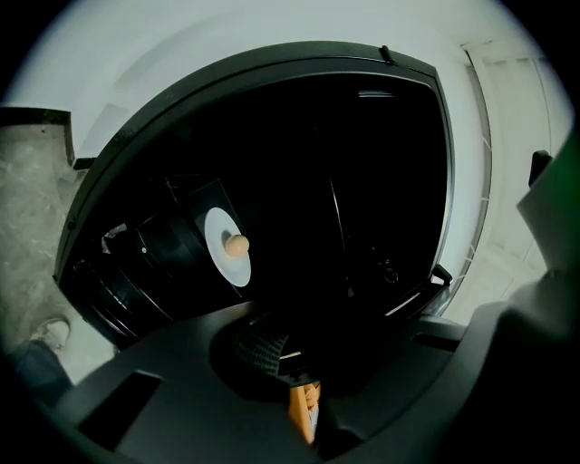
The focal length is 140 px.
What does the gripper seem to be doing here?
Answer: It seems to be reaching into or over a dark space that holds a pale disc with a tan object on it.
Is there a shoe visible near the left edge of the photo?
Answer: Yes, part of a shoe can be seen at the lower left.
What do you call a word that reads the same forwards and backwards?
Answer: A word that reads the same in both directions is called a palindrome.
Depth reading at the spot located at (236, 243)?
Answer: 23.5 centimeters
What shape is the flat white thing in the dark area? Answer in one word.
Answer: Round
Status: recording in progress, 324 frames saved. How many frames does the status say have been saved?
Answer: The status says 324 frames have been saved.
